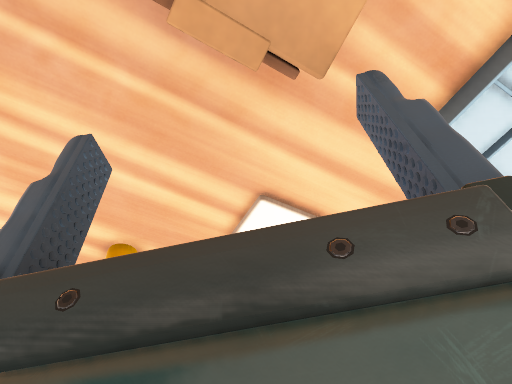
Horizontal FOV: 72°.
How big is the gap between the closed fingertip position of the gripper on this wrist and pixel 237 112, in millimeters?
105

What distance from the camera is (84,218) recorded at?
0.128 metres

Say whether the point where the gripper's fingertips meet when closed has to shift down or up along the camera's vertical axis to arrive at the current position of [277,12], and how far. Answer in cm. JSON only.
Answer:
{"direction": "up", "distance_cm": 3.5}

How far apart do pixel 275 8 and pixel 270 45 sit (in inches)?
0.48

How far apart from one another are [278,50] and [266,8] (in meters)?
0.015

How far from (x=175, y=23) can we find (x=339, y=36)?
0.199 ft

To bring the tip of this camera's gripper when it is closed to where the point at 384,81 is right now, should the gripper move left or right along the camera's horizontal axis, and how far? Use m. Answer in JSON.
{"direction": "right", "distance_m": 0.060}

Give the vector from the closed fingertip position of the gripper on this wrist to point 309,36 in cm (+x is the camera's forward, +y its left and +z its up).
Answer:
(-1.9, -3.3, 2.9)

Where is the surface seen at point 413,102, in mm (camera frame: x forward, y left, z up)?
(114, -51, 29)

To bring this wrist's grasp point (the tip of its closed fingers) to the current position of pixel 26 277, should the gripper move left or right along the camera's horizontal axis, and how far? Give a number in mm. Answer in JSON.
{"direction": "left", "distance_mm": 34}

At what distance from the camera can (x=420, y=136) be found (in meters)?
0.100

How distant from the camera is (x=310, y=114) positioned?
256 mm

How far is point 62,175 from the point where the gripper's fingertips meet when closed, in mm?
66

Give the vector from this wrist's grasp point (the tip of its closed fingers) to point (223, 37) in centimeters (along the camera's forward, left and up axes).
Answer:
(-2.6, -0.1, 2.6)

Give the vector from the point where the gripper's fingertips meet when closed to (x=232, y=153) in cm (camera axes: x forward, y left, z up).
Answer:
(12.3, 0.6, 0.1)

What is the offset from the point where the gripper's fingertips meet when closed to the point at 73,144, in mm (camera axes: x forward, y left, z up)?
(-9, 60, -10)

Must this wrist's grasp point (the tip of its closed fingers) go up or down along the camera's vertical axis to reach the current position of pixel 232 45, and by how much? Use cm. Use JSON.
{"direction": "up", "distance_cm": 2.4}

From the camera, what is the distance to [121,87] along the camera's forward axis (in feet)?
0.762

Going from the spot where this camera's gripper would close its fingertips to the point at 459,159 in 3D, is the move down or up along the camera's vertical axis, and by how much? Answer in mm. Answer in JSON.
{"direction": "down", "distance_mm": 21}

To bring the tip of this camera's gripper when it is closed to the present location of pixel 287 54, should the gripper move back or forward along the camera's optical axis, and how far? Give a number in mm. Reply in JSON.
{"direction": "back", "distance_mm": 18}
